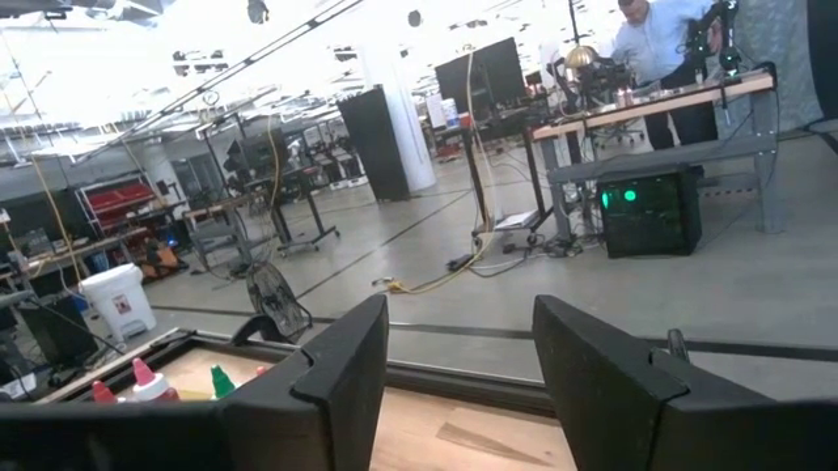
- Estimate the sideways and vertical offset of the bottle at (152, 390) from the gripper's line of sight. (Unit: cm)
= left by 26.6, down by 22.0
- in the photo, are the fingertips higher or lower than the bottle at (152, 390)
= higher
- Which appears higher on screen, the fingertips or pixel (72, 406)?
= the fingertips
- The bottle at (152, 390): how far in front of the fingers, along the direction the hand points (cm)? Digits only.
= 22.7
